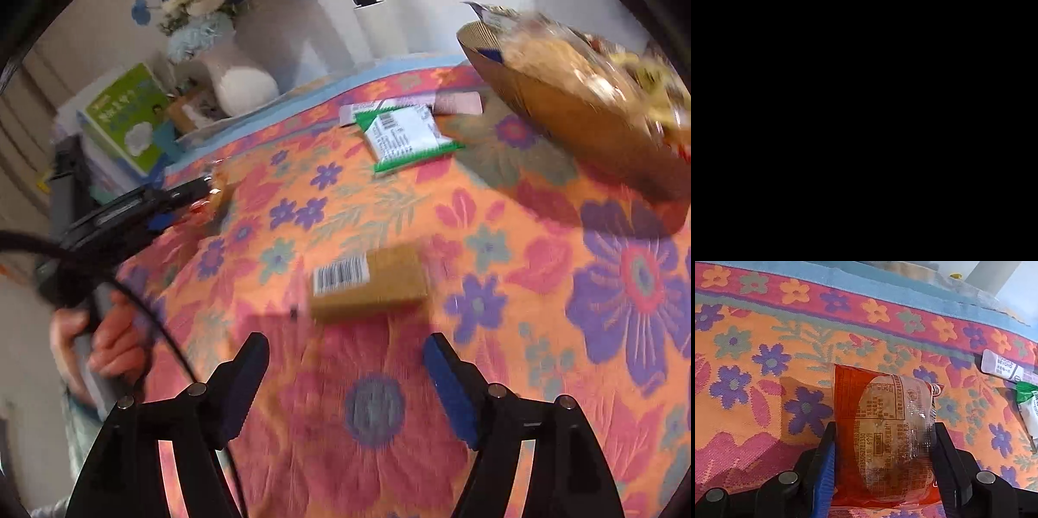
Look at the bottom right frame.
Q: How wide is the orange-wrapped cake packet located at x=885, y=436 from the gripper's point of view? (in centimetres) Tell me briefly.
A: 4.3 cm wide.
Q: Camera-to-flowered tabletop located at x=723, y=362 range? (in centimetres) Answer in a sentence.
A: I'd say 13.6 cm.
